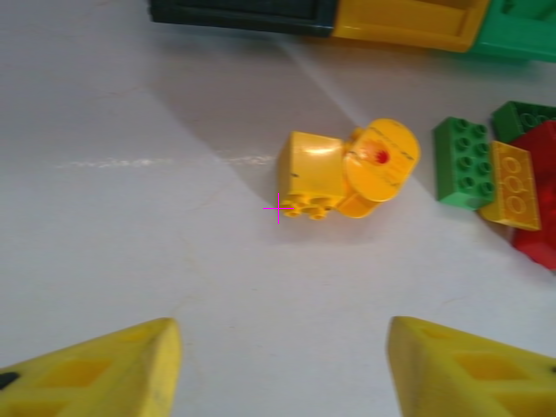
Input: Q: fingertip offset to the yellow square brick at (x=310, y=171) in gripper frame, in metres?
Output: right 0.015 m, up 0.008 m, forward 0.111 m
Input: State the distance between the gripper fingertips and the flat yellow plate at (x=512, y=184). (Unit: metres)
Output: 0.233 m
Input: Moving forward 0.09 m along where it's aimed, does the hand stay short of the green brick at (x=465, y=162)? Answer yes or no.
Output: yes
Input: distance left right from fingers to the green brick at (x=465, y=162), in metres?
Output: right 0.130 m
